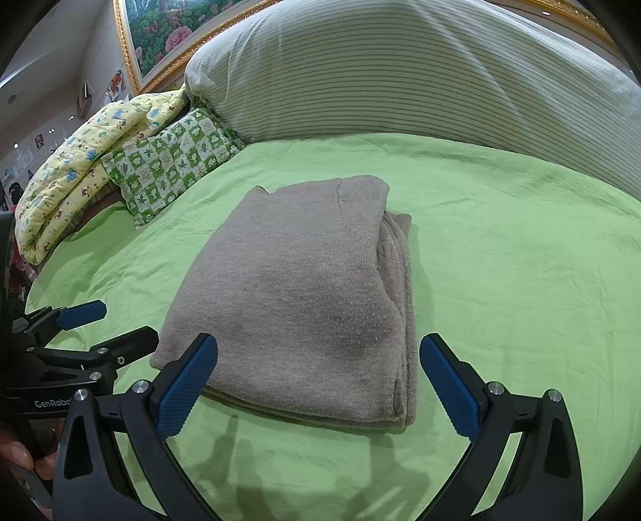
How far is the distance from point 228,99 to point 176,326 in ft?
1.779

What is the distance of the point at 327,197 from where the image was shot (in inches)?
10.35

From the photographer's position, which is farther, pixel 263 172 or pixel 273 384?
pixel 263 172

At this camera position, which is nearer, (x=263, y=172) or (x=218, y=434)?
(x=218, y=434)

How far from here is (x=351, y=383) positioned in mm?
144

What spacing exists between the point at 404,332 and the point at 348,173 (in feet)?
0.965

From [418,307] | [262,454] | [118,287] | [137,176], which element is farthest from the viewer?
[137,176]

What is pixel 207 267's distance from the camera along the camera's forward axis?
0.214 m

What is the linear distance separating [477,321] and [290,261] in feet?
0.572

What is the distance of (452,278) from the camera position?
22.2 centimetres

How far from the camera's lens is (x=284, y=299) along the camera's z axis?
0.178 m

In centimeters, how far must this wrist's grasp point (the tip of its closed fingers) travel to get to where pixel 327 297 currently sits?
4.2

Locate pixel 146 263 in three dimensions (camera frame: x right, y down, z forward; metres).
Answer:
(-0.294, -0.004, 0.348)

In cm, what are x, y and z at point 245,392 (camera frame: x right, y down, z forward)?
(-5.1, 9.0, 15.1)

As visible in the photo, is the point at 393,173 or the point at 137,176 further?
the point at 137,176

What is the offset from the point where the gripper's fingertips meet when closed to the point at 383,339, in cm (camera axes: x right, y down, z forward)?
(4.1, 1.2, 2.3)

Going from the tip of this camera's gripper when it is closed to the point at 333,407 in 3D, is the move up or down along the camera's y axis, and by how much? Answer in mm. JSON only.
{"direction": "down", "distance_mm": 54}

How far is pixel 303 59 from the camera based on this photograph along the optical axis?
346mm

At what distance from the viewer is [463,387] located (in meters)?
0.069

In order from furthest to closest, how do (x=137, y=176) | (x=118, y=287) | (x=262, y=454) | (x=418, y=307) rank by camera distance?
(x=137, y=176) > (x=118, y=287) > (x=418, y=307) > (x=262, y=454)

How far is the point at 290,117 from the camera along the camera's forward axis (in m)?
0.460

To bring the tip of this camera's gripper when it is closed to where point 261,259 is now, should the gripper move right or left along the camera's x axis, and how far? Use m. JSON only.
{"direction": "left", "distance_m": 0.048}

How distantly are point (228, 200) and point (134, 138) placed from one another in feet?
1.179

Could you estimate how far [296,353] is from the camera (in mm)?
162

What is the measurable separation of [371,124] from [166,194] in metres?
0.484

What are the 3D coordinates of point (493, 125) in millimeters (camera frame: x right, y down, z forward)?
(305, -244, 294)

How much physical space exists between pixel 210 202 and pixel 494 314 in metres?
0.478
